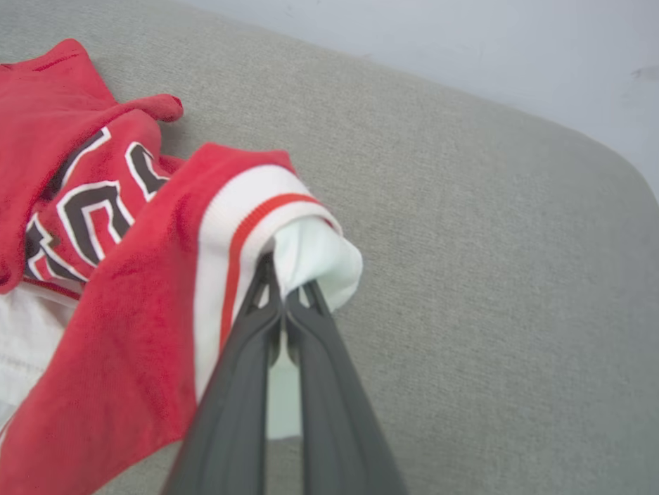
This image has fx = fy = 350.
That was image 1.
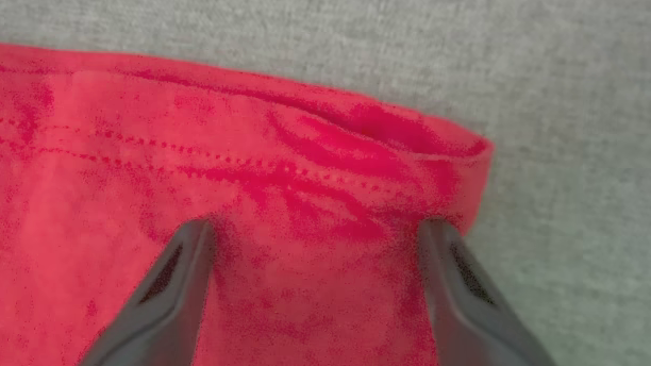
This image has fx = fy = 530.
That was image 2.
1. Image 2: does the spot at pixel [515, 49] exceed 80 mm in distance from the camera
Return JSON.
{"value": true}
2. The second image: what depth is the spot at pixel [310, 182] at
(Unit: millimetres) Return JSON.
{"value_mm": 116}
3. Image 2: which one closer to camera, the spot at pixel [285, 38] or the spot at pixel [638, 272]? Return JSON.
{"value": "spot at pixel [638, 272]"}
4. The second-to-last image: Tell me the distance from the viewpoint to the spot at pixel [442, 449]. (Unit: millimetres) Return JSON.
{"value_mm": 214}
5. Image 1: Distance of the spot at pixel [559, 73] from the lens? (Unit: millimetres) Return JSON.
{"value_mm": 497}
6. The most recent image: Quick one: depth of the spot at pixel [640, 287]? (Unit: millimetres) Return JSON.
{"value_mm": 108}
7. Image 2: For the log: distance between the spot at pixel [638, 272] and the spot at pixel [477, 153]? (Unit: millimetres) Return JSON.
{"value_mm": 41}
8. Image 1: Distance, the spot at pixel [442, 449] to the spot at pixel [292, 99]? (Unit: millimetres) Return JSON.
{"value_mm": 287}
